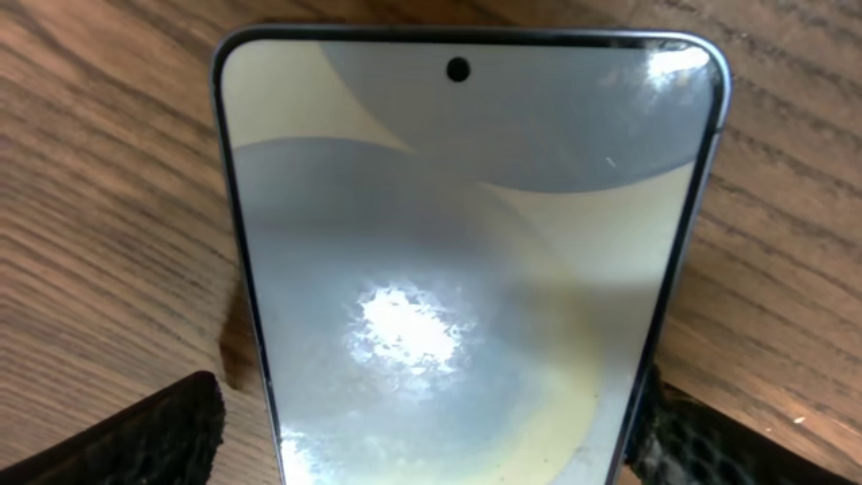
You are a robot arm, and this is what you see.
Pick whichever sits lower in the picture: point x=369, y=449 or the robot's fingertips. point x=369, y=449
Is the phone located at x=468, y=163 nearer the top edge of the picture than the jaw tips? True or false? true
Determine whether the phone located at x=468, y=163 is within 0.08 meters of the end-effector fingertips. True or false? true
